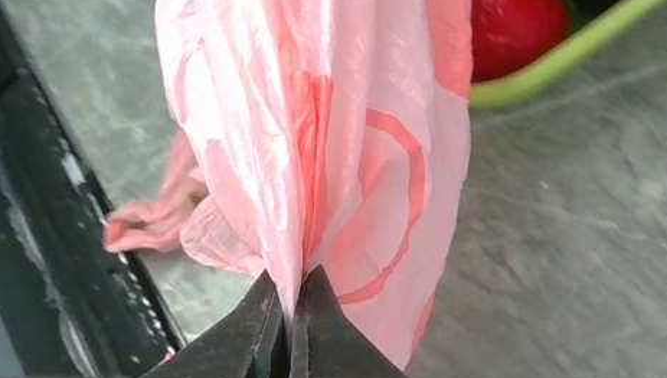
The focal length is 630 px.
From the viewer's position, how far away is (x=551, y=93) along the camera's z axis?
392mm

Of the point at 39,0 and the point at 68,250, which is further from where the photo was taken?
the point at 39,0

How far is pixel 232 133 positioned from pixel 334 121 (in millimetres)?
23

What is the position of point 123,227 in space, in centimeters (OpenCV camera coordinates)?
(-15.8, 2.9, 46.5)

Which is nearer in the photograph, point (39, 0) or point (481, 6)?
point (481, 6)

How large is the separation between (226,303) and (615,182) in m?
0.259

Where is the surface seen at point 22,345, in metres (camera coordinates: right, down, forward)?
(-0.240, 0.120, 0.471)

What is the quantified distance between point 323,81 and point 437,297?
26.9cm

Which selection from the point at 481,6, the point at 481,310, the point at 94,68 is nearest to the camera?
the point at 481,6

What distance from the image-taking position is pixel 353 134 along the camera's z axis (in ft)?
0.464

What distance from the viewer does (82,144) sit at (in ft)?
1.662

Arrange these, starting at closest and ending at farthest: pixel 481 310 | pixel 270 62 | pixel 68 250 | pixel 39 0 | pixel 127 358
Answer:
pixel 270 62 < pixel 481 310 < pixel 127 358 < pixel 68 250 < pixel 39 0

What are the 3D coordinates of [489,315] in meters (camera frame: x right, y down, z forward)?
(0.092, 0.075, 0.371)

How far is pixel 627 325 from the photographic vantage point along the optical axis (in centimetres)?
34.6

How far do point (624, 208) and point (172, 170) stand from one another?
0.306 meters

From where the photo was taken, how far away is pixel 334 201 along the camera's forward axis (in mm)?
137

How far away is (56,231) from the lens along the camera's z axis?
490 millimetres

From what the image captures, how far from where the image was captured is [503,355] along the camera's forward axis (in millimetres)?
362

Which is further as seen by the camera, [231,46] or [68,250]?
[68,250]

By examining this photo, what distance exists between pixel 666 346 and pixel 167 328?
0.314 metres

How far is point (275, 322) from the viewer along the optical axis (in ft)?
0.340

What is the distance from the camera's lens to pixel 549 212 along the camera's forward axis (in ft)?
1.227

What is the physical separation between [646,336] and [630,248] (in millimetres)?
49
